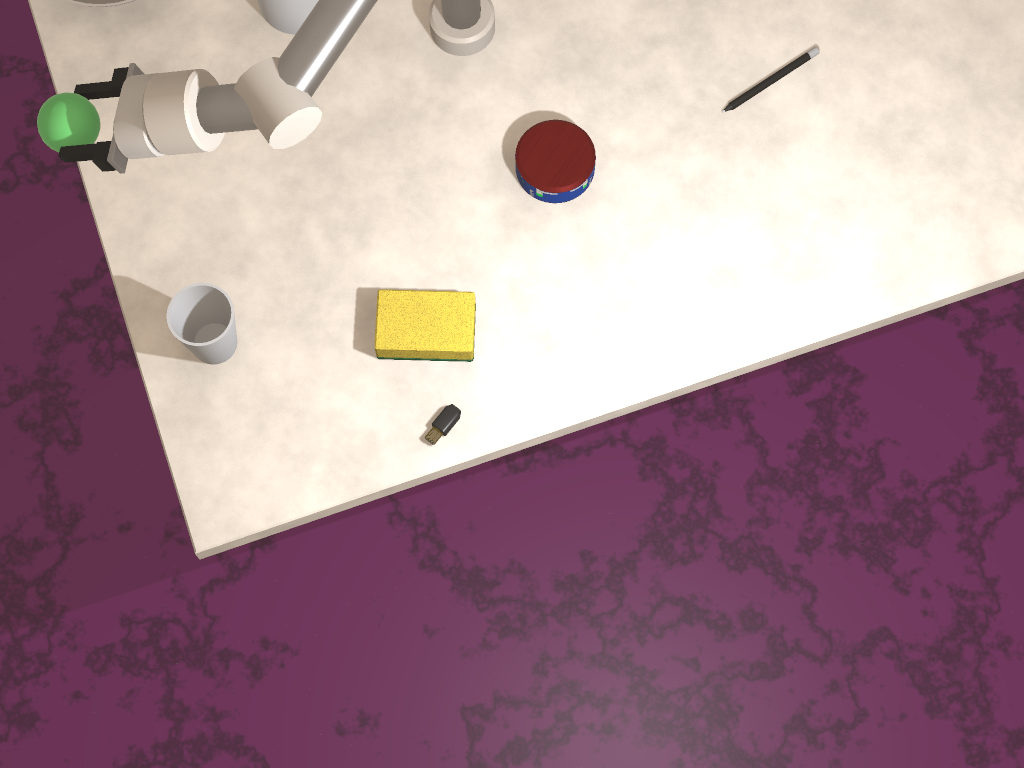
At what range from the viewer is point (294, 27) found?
193.2 cm

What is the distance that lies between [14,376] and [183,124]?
47.49 inches

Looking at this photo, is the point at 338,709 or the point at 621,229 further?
the point at 338,709

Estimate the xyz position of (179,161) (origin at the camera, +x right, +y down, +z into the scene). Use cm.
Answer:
(-35.7, -23.9, 189.9)

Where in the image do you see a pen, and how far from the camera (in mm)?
(772,79), 1915 mm

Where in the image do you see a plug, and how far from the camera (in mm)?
(443,423), 1788 mm

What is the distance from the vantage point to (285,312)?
72.57 inches

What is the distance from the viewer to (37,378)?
8.688 ft

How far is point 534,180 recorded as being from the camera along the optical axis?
1850 millimetres

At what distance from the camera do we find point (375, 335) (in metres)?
1.799

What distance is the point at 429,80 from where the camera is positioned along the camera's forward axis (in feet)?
6.325

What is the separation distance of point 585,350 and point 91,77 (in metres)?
0.623

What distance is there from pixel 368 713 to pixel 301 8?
1.048 meters

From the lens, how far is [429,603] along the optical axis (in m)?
2.535

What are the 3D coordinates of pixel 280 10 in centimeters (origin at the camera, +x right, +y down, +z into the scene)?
(-24.9, -40.2, 190.2)

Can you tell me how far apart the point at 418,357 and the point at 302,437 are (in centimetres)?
14.4

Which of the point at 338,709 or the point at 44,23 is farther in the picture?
the point at 338,709

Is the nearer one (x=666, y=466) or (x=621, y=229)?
(x=621, y=229)

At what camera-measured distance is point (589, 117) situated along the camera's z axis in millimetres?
1912
